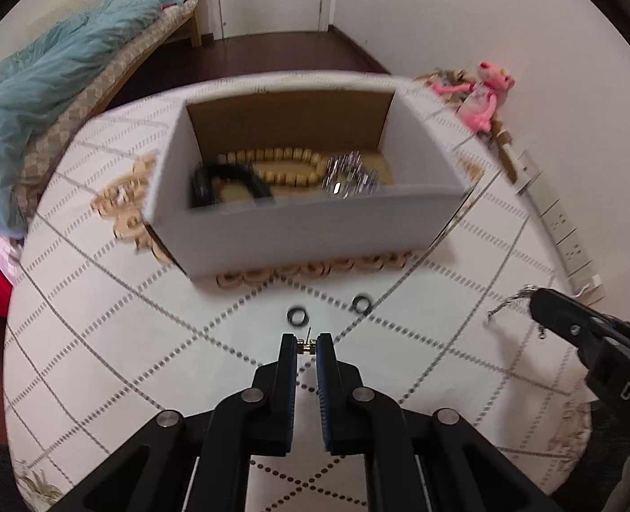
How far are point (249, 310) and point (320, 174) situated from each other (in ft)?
0.413

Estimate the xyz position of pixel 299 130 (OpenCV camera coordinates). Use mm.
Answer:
(-13, -110, 221)

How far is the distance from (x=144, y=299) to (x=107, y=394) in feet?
0.251

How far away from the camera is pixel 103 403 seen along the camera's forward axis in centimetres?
12.6

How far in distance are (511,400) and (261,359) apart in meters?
0.188

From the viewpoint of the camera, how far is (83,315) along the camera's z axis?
0.506 ft

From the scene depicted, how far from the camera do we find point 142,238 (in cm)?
19.1

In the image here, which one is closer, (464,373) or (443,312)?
(464,373)

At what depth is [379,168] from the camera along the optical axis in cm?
24.0

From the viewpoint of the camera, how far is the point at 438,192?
13.9cm

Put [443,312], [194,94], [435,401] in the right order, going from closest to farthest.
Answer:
[435,401] < [443,312] < [194,94]

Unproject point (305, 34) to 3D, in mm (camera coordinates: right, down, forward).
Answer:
(-58, -1815, 1709)

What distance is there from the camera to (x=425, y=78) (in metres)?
0.745

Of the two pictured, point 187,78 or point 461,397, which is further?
point 187,78

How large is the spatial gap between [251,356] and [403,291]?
111 mm

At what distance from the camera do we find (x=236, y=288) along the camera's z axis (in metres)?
0.177

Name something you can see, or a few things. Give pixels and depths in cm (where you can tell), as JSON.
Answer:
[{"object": "bench", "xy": [123, 324], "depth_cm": 15.7}, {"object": "tan bead bracelet", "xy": [284, 167]}, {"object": "white cardboard box", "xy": [302, 230], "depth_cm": 14.9}]

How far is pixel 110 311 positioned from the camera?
159 mm
